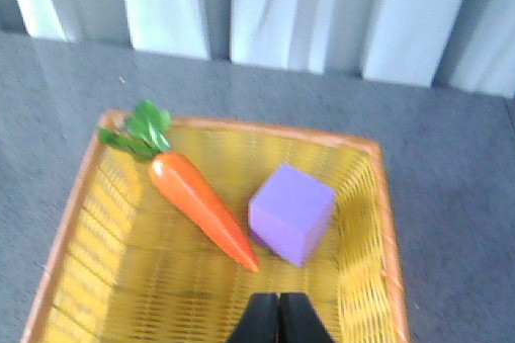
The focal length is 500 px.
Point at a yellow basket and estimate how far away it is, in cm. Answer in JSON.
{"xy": [141, 299], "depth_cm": 45.4}
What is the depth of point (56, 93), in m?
0.614
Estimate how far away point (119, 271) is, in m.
0.467
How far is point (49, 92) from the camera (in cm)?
61.4
